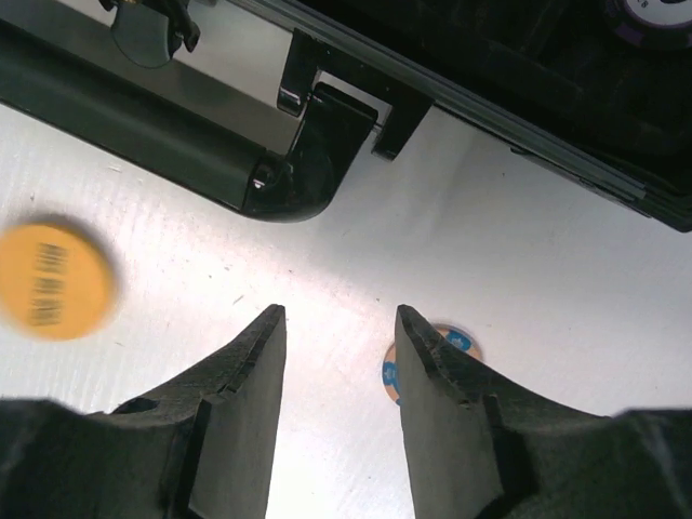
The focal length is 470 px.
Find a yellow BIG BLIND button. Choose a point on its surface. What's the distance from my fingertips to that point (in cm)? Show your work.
Where the fingertips would meet: pixel (340, 312), depth ≈ 14.9 cm
Yellow BIG BLIND button: pixel (50, 281), depth ≈ 17.8 cm
Forward = object depth − fingertip depth = 17.8 − 14.9 = 2.9 cm
Right of the fingertips ≈ -11.3 cm
Down from the fingertips ≈ -0.8 cm
Distance = √(forward² + right² + down²) = √(2.9² + (-11.3)² + (-0.8)²) = 11.7 cm
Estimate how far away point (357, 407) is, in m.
0.196
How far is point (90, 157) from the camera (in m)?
0.165
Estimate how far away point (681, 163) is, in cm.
11.7
